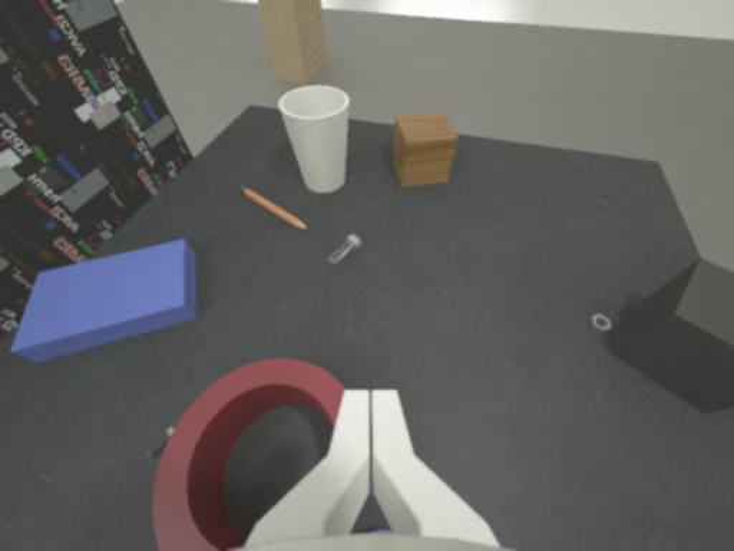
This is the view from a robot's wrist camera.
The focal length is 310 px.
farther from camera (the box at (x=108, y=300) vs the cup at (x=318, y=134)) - The cup.
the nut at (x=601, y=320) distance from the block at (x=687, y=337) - 6.1 cm.
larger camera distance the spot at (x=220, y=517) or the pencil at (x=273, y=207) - The pencil at (x=273, y=207).
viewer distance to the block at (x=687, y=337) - 19.4 cm.
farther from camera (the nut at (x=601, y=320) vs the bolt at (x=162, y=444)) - The nut.
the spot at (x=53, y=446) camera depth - 20.7 cm.
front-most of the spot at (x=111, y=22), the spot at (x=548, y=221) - The spot at (x=548, y=221).
